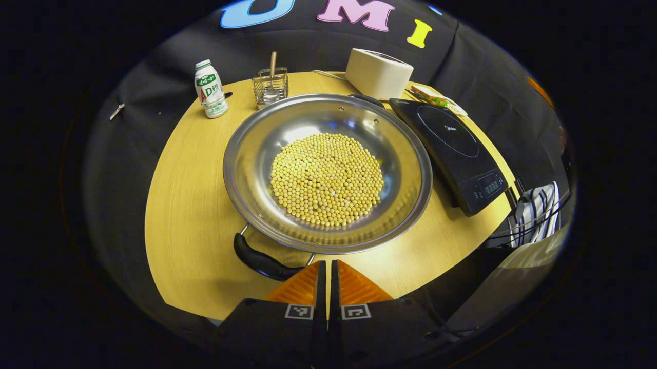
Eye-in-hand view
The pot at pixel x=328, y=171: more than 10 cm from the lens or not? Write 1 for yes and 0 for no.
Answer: 1
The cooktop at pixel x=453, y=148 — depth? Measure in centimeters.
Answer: 25.7 cm
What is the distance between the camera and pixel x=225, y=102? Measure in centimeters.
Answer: 31.6 cm
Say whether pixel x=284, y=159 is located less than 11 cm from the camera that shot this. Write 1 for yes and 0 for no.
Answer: 0
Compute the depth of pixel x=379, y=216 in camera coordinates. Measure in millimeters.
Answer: 201 mm
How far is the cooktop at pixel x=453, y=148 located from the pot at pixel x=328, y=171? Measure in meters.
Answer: 0.270 m
